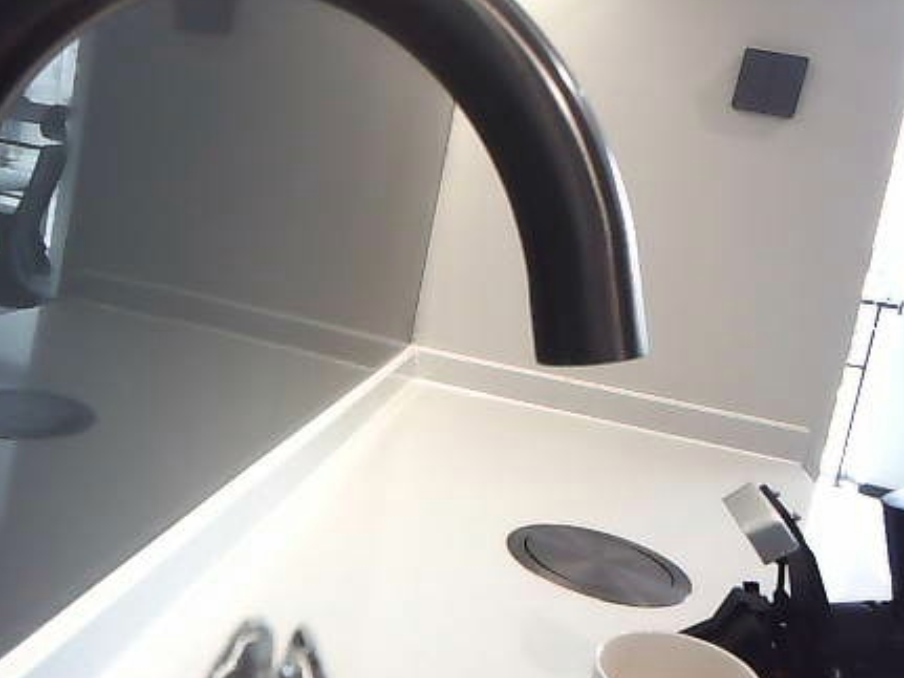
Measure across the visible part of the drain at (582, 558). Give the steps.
Physical size ≈ 16.1 cm
Edges: (511, 535), (686, 594)
Size in pixels = √((686 − 511)² + (594 − 535)²) = 185 px
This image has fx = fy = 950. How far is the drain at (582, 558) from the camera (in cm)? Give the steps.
Distance = focal length × physical size ÷ size in pixels = 950 × 16.1 ÷ 185 = 82.7 cm
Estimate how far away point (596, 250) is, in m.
0.201
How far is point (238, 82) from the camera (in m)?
0.680
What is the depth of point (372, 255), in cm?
110.8
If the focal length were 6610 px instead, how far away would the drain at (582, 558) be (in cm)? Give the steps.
Distance = focal length × physical size ÷ size in pixels = 6610 × 16.1 ÷ 185 = 575.2 cm
